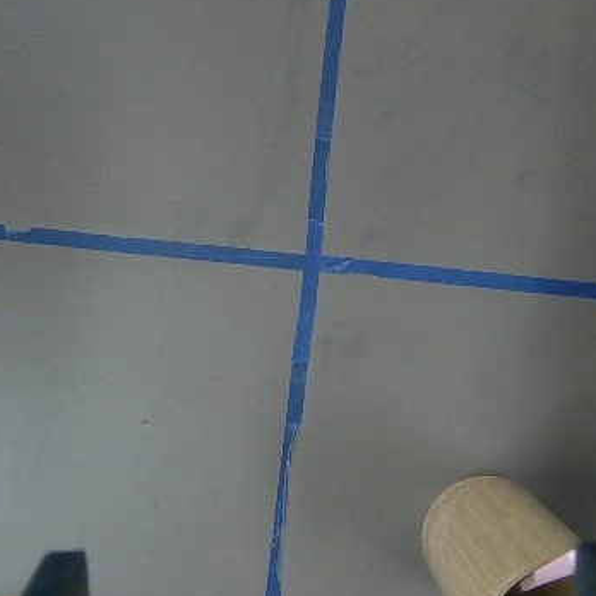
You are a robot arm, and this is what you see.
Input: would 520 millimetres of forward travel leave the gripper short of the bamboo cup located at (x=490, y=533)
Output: Nope.
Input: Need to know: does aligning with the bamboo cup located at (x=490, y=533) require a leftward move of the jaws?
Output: Nope.
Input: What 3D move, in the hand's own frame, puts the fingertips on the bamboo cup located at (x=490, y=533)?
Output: 107 millimetres to the right, 109 millimetres down and 256 millimetres forward.
